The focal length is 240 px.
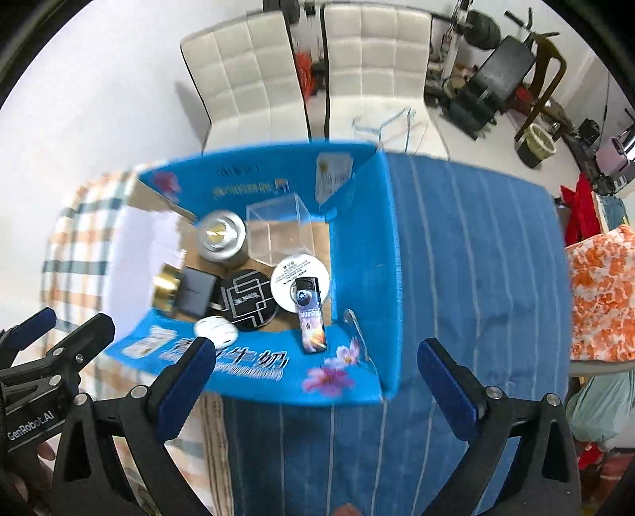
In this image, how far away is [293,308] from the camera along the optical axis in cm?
27.0

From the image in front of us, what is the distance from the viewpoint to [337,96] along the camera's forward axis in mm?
810

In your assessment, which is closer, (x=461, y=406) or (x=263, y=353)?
(x=461, y=406)

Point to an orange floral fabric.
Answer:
(599, 293)

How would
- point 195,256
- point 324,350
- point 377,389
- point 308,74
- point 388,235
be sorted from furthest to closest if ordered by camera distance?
1. point 308,74
2. point 195,256
3. point 324,350
4. point 388,235
5. point 377,389

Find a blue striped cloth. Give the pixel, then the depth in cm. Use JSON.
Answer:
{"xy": [476, 258], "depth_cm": 30.3}

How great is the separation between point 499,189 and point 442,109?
4.879 ft

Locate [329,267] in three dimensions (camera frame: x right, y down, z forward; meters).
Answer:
(0.019, -0.003, 0.314)

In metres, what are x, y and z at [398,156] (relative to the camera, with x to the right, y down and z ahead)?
(0.136, -0.183, 0.352)

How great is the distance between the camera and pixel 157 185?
0.285 metres

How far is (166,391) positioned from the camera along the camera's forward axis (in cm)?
6.8

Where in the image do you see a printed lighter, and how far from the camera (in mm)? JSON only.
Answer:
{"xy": [312, 317], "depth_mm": 252}

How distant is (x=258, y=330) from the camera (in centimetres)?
30.7

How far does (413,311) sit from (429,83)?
2002 mm

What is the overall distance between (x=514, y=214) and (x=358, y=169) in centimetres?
30.5

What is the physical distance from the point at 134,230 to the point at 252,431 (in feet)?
1.068

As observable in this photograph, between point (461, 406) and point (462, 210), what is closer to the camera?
point (461, 406)

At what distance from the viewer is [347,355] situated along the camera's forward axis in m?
0.240

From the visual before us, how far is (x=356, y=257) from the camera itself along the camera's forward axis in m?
0.267

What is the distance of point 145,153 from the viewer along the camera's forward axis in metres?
0.684
